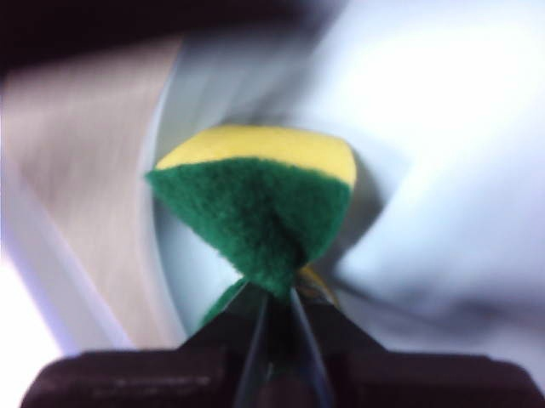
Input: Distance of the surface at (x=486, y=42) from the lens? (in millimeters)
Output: 151 millimeters
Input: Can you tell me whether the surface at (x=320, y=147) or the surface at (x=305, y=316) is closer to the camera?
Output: The surface at (x=305, y=316)
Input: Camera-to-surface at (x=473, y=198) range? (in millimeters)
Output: 164 millimeters
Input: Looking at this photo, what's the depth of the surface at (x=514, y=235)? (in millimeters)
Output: 161 millimeters
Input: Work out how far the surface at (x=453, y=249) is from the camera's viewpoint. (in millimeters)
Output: 169 millimeters
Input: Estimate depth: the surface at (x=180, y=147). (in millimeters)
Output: 168 millimeters
